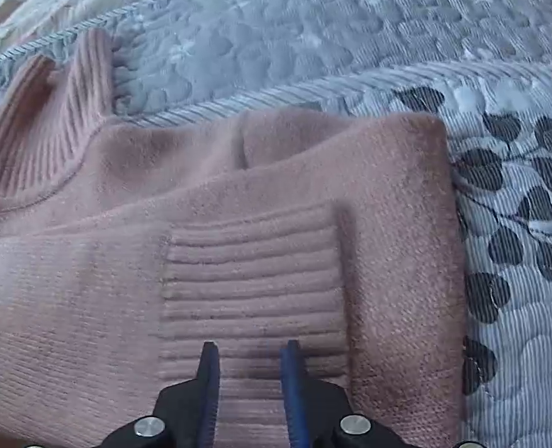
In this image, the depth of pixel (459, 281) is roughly 0.126 m.
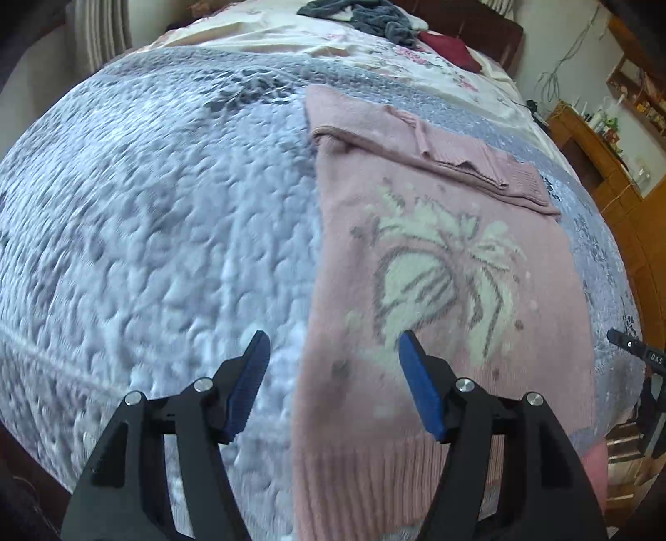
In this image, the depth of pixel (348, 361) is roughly 0.147 m.
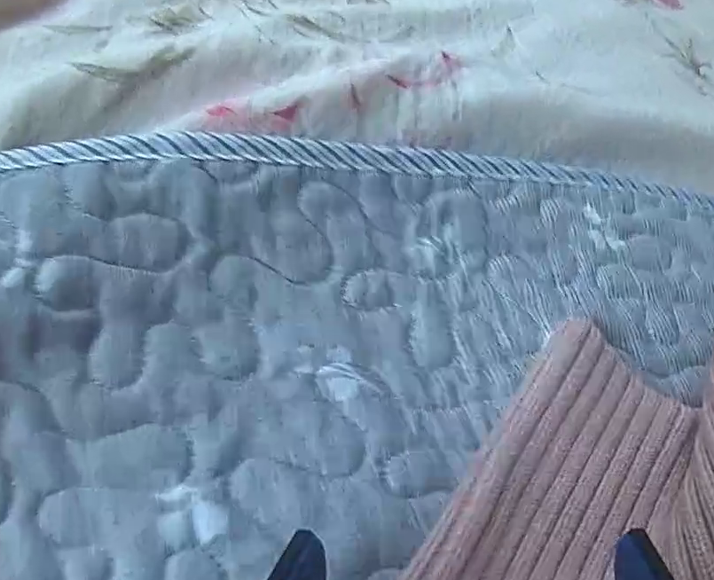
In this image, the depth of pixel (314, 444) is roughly 0.149 m.
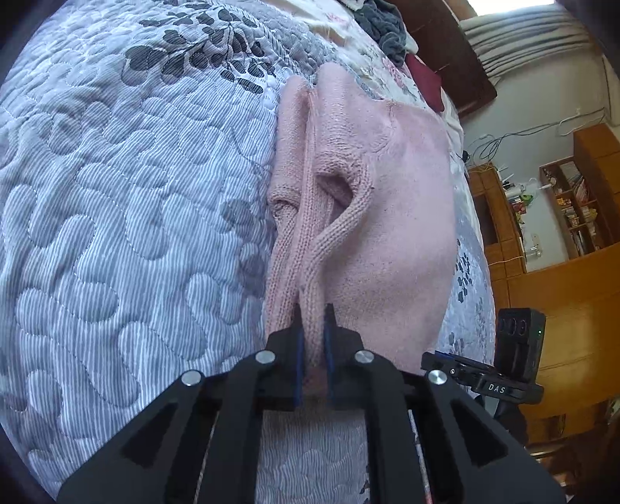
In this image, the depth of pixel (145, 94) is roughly 0.094 m.
